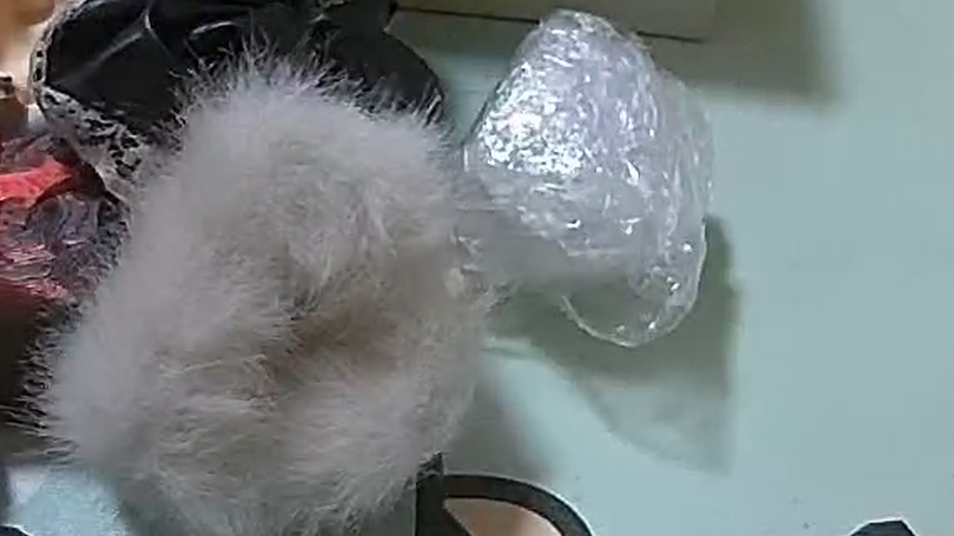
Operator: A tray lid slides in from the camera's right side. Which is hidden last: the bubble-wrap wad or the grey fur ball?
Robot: the grey fur ball
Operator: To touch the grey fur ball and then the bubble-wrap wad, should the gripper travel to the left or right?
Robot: right
